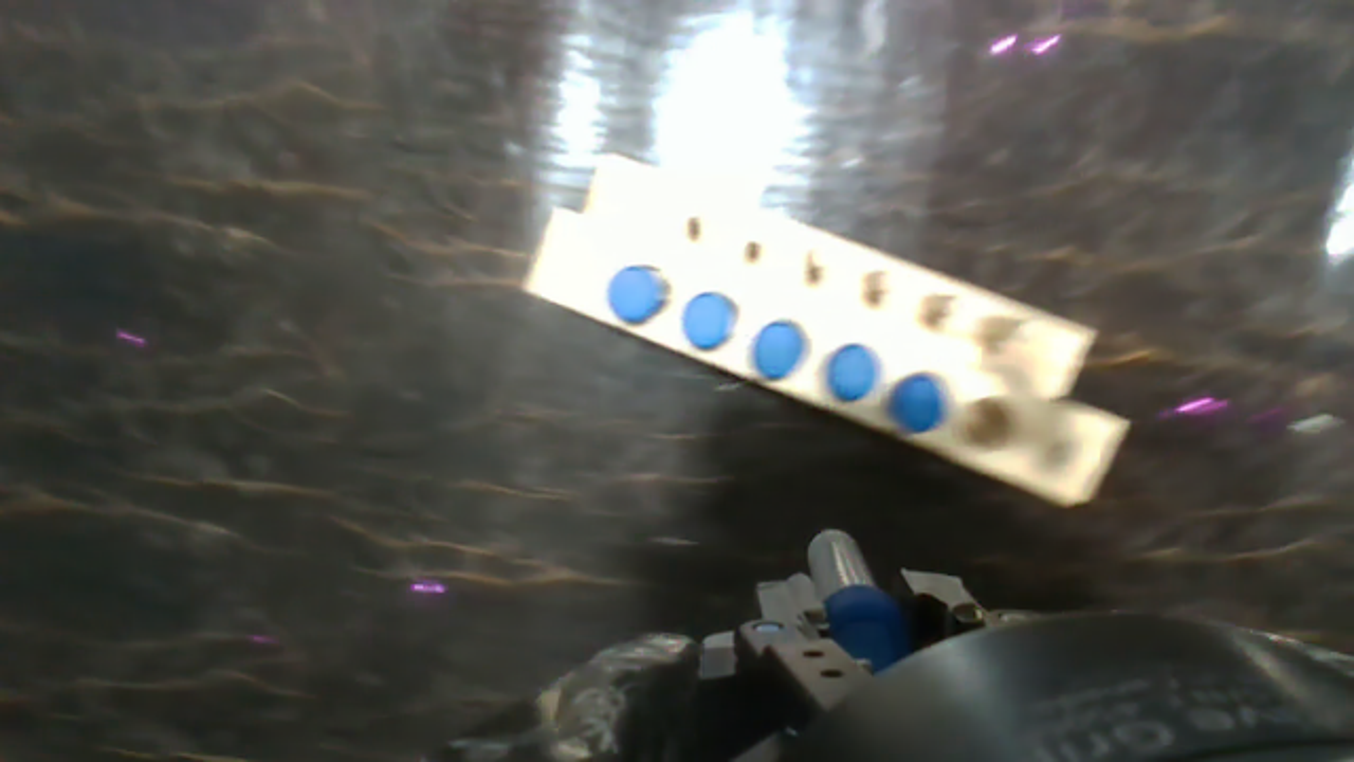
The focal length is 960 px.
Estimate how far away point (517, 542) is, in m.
0.47
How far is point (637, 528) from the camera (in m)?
0.47
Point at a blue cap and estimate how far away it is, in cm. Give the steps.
Position in the image: (777, 350)
Opposite edges: (758, 368), (797, 329)
Apparent span = sqrt((797 - 758)**2 + (368 - 329)**2) = 55 px
Actual span ~ 2.0 cm
Depth = focal length * actual span / apparent span = 960 * 2.0 / 55 = 34.9 cm
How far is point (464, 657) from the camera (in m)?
0.48
